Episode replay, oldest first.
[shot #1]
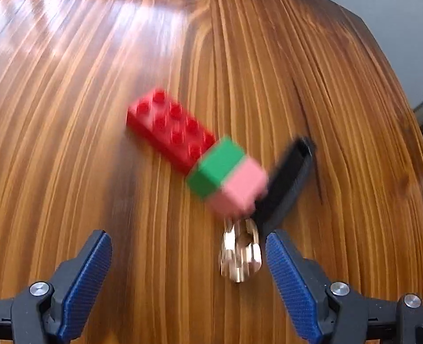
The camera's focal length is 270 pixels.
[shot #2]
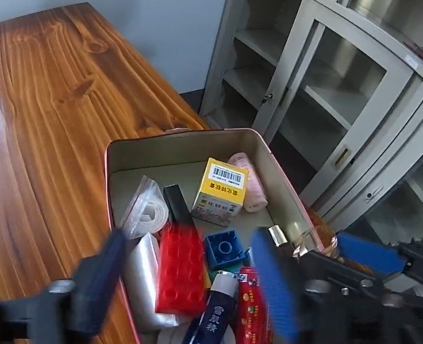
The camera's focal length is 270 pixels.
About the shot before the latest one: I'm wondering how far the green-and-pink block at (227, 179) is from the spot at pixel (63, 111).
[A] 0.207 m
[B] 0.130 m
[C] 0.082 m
B
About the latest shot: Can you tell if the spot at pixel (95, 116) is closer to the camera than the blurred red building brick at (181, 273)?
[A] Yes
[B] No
B
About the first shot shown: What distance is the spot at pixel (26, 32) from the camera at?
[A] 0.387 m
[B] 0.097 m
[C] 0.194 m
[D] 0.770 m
C
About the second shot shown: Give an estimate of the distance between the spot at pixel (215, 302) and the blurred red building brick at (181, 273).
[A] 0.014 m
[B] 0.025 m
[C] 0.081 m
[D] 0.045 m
D
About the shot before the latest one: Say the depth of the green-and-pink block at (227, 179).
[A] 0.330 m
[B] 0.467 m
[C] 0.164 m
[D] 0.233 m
C
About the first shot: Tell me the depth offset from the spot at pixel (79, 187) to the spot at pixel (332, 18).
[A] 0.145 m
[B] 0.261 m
B
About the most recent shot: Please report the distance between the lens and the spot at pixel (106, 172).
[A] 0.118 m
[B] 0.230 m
B
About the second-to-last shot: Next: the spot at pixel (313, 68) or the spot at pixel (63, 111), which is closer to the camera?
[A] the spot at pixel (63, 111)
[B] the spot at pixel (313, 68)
A
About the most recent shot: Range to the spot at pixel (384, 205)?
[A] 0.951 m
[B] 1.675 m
A
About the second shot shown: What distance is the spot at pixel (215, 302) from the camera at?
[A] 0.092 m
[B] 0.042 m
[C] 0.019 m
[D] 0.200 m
D
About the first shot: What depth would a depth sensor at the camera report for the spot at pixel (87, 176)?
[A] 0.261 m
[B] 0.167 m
B
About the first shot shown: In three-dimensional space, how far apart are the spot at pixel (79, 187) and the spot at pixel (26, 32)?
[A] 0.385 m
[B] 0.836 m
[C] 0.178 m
C
